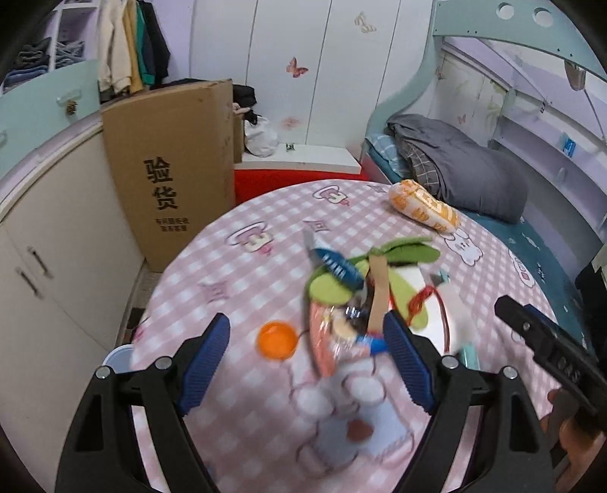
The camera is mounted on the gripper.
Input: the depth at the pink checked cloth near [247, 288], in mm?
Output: Estimated at 205 millimetres.
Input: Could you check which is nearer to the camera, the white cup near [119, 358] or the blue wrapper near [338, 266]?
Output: The blue wrapper is closest.
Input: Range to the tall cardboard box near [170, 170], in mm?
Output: It's roughly 675 millimetres from the lens.
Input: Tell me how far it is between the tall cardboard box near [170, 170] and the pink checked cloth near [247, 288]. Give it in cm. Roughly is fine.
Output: The distance is about 70 centimetres.
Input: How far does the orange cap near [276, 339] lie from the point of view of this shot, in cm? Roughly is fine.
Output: It's 16 centimetres away.
